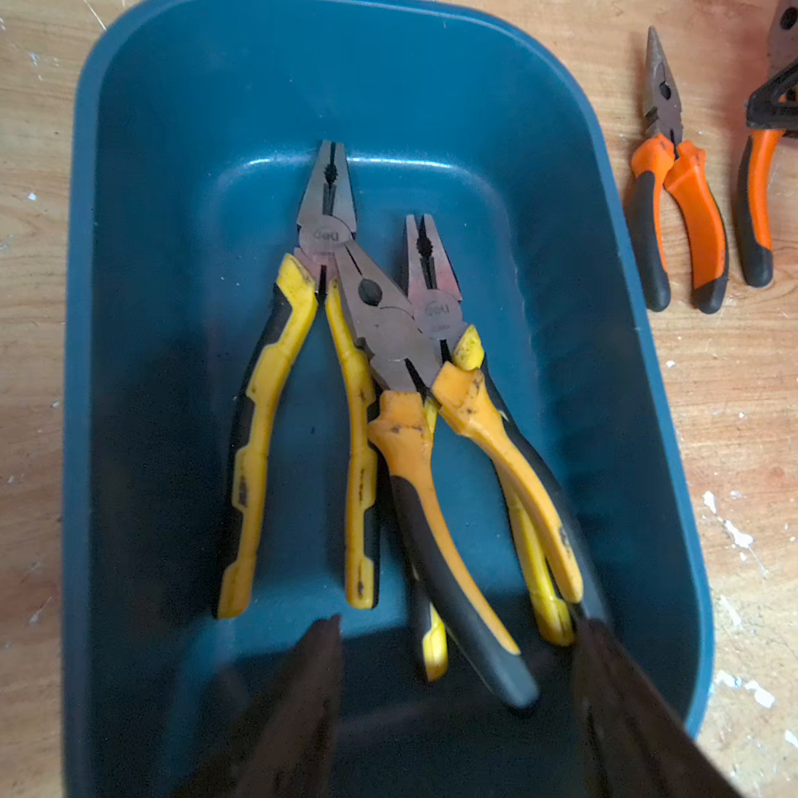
Input: Does the end effector have to travel left to line up with the orange-handled pliers seen at [667, 161]?
1: Yes
2: No
Output: 2
Input: Does the end effector have to travel left to line up with the blue tub seen at [215, 90]?
1: Yes
2: No
Output: 1
Input: Robot self-check: advance 30 centimetres in gripper direction; still short of the blue tub seen at [215, 90]?
1: Yes
2: No
Output: 2
Input: Let me know the depth of the orange-handled pliers seen at [667, 161].
1: 50.6 centimetres
2: 23.4 centimetres
Output: 2
